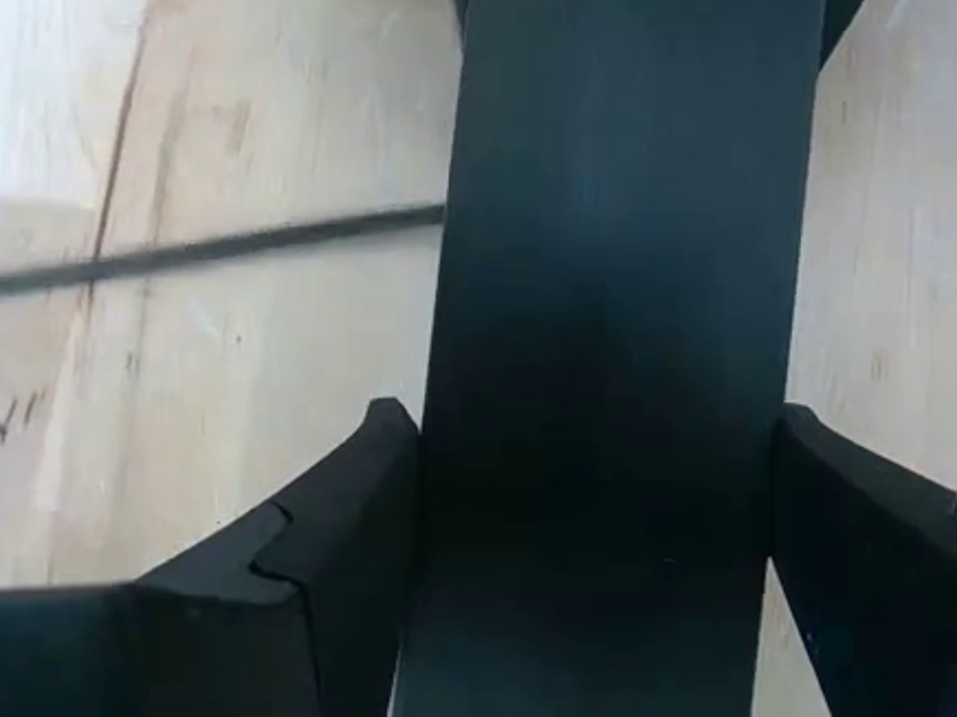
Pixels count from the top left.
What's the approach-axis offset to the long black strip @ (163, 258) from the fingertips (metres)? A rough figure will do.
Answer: About 0.06 metres.
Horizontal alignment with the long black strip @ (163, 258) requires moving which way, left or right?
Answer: Left for the long black strip @ (163, 258).
